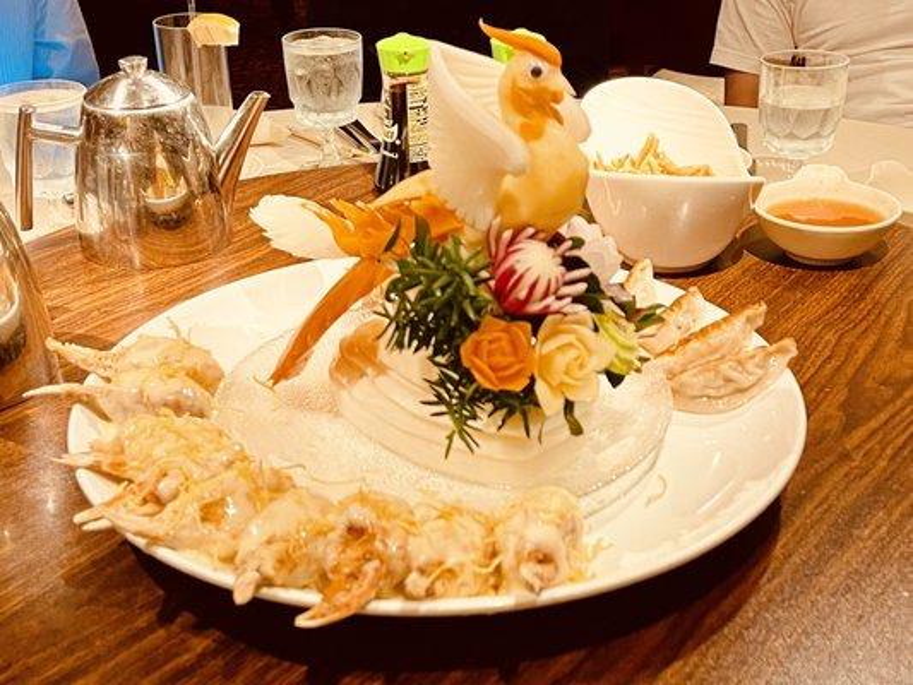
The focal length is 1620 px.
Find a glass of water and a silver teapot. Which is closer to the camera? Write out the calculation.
Glass of water: pixel (324, 81), depth ≈ 143.8 cm
Silver teapot: pixel (144, 170), depth ≈ 125.3 cm
Compare the depths: 125.3 < 143.8
Closer to the camera: silver teapot
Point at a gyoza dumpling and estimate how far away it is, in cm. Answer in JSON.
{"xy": [730, 379], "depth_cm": 104.1}
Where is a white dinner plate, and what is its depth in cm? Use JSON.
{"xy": [627, 538], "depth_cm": 94.3}
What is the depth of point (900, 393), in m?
1.073
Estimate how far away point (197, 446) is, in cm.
92.8
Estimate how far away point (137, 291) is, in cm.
121.9
